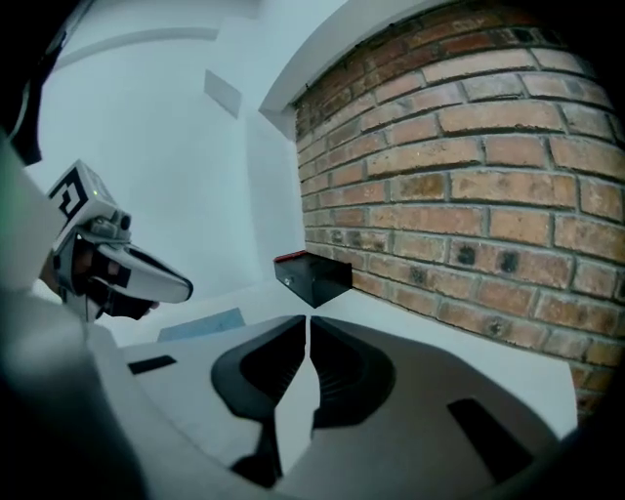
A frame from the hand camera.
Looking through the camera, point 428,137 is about 0.193m away.
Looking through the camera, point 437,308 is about 0.231m away.
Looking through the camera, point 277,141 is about 0.497m away.
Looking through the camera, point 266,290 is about 0.453m away.
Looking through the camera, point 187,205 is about 0.369m away.
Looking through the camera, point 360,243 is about 0.376m away.
